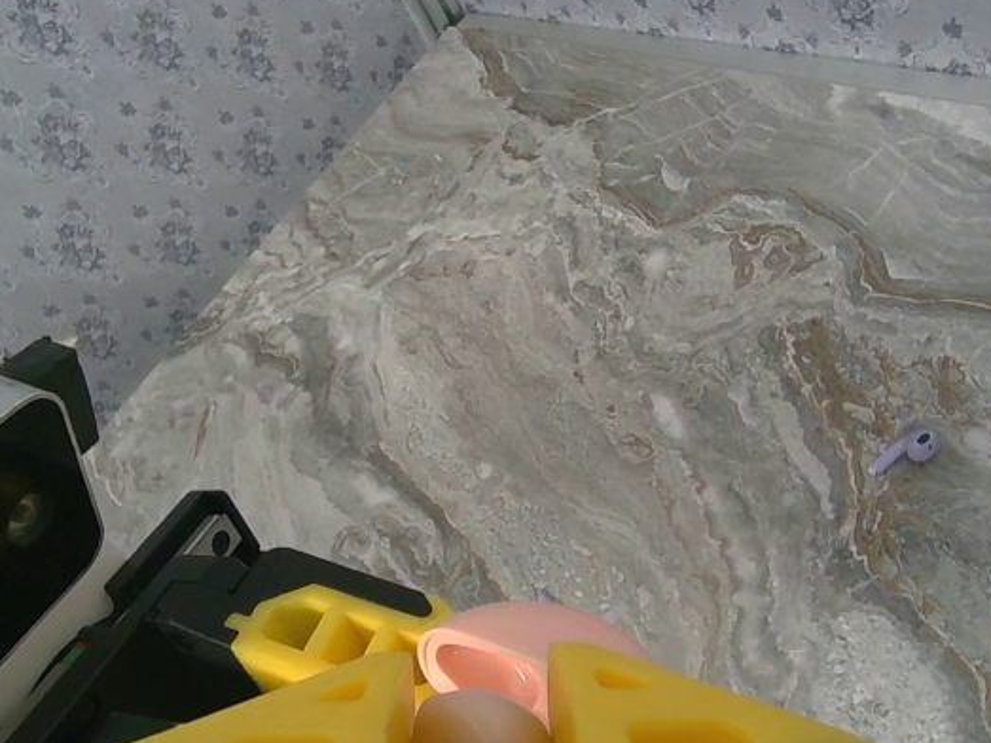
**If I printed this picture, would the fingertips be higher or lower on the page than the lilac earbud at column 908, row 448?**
Lower

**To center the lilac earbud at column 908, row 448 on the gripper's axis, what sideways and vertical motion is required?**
20.4 centimeters right, then 9.5 centimeters down

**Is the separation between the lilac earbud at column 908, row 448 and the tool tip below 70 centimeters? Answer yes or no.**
Yes

